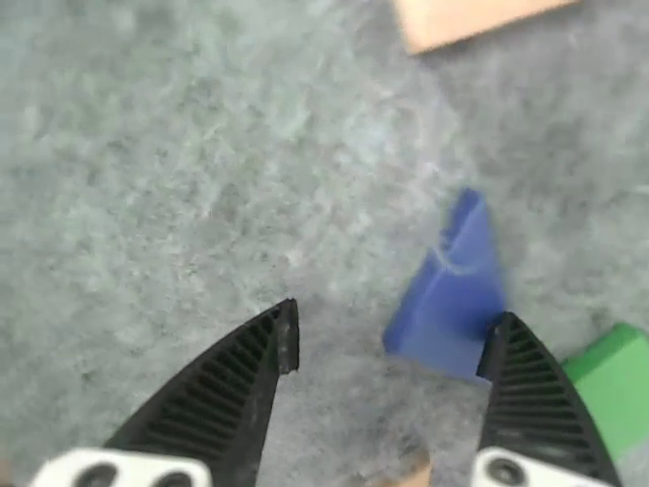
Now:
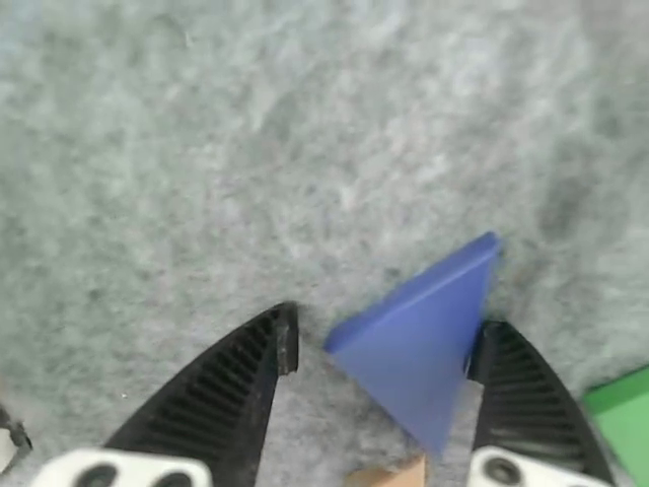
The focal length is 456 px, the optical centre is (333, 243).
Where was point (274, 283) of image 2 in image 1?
hidden
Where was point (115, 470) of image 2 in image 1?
on the gripper
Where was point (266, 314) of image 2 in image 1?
on the gripper
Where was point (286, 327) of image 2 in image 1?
on the gripper
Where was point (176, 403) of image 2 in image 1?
on the gripper
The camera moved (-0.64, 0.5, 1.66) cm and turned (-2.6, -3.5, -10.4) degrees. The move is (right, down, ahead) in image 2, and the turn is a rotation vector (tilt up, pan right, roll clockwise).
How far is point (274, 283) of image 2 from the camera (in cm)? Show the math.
In image 1: hidden, so can't triangulate
Estimated depth: about 12.3 cm
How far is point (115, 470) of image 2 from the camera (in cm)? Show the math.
In image 1: it moves with the camera, so can't triangulate
Estimated depth: about 7.2 cm
